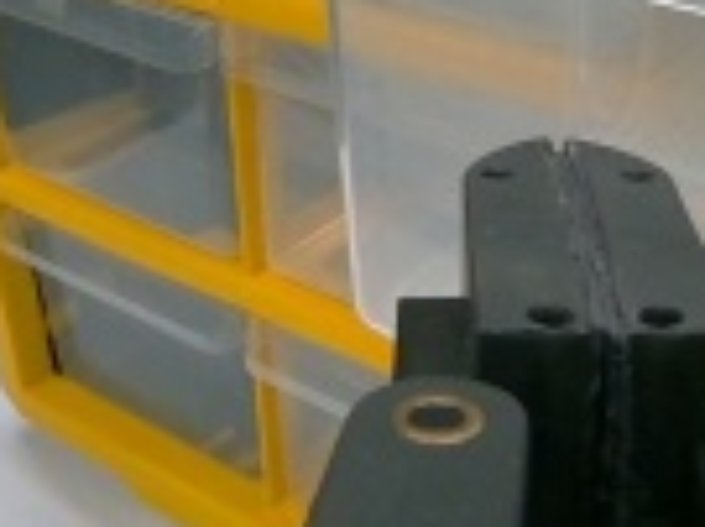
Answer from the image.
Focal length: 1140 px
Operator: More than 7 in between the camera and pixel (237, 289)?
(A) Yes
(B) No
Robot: A
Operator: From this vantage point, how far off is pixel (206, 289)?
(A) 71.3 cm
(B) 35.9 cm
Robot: B
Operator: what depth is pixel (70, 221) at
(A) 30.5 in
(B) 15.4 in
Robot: B
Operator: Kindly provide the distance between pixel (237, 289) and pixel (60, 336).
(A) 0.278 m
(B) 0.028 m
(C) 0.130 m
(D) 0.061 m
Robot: C
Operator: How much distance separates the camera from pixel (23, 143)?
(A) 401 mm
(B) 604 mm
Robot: A
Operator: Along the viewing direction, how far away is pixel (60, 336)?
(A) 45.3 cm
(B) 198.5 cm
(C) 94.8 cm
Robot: A
